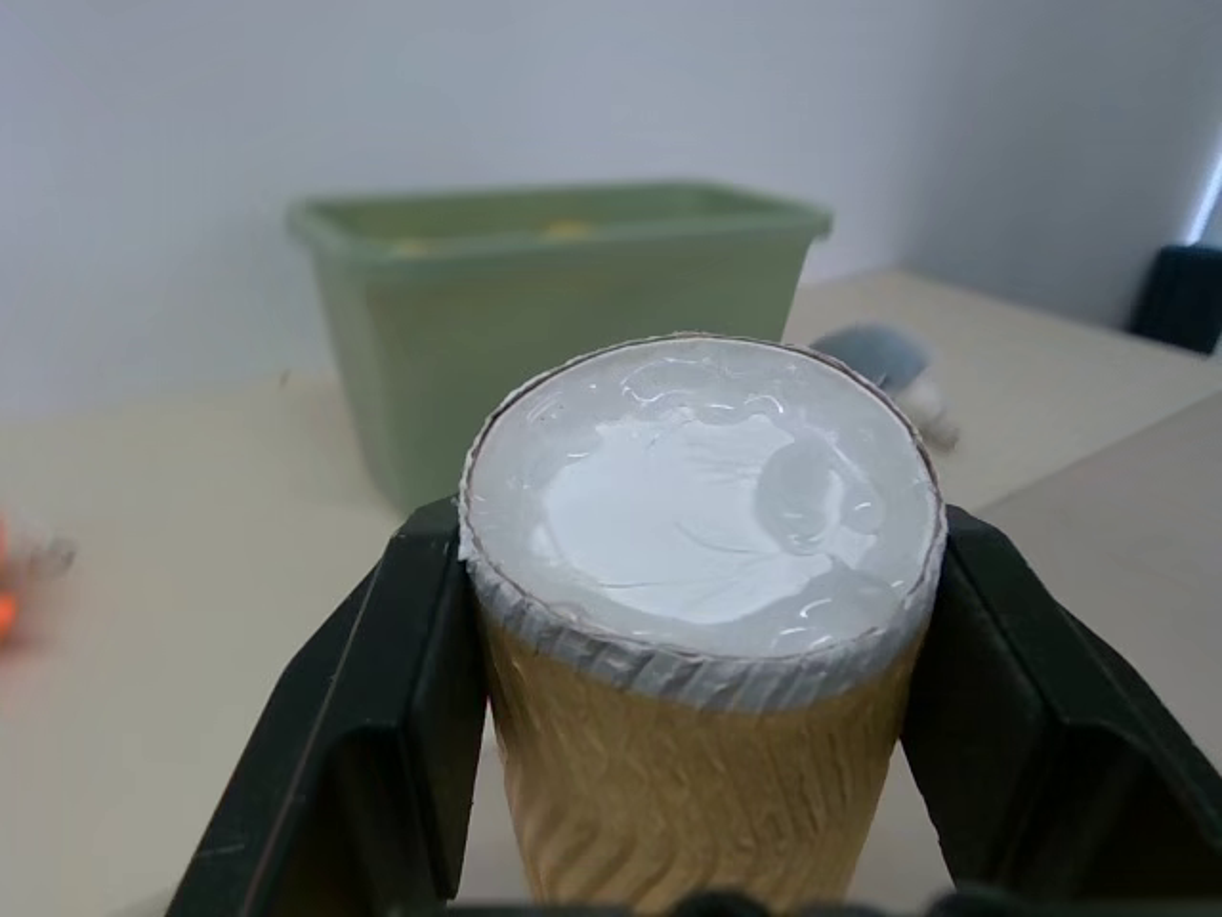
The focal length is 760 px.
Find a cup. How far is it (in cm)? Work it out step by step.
Pixel: (701, 516)
Edges: (483, 625), (926, 619)
Span in pixels = √((926 - 483)² + (625 - 619)²) = 443 px
Physical span ≈ 4.1 cm
Distance from the camera = focal length · physical span / span in pixels = 760 · 4.1 / 443 = 7.0 cm
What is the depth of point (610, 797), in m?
0.071
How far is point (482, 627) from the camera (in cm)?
7.6
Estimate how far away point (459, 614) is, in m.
0.072
